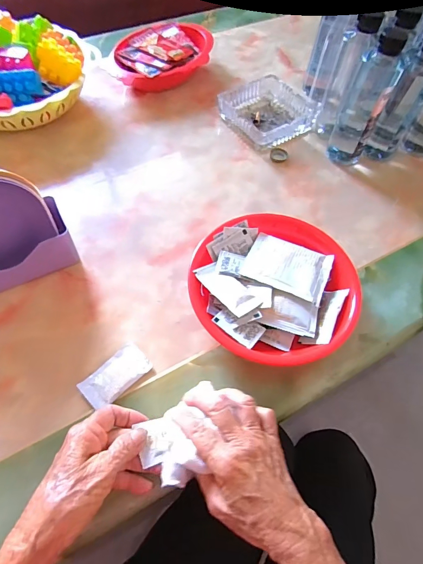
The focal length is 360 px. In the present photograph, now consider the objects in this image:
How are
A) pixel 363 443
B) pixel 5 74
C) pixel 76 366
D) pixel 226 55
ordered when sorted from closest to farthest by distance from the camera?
pixel 76 366 < pixel 5 74 < pixel 226 55 < pixel 363 443

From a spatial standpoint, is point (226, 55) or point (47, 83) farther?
point (226, 55)

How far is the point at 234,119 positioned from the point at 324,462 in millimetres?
510

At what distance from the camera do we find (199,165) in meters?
0.551

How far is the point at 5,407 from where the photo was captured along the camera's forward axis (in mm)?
364

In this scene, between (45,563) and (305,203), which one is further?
(305,203)

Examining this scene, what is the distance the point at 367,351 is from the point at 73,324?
0.339 metres

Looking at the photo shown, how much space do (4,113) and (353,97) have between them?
0.488 metres

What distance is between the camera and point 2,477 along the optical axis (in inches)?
13.18

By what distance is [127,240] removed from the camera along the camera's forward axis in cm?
47.4

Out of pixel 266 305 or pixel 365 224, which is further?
pixel 365 224

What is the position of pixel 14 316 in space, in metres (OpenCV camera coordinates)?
(-0.225, 0.040, 0.414)

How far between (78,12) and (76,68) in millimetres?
683

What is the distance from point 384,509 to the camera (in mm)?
804

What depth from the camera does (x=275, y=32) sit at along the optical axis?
76.6cm

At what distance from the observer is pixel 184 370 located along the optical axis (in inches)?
15.55

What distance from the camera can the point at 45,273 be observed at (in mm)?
441

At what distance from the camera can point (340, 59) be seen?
20.29 inches

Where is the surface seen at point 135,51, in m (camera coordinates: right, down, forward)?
(-0.131, -0.395, 0.621)

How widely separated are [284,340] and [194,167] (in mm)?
299

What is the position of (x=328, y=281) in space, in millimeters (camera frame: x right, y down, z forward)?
(139, 0, 428)

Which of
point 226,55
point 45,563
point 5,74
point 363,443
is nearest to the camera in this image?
point 45,563

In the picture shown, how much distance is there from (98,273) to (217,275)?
15.0 cm
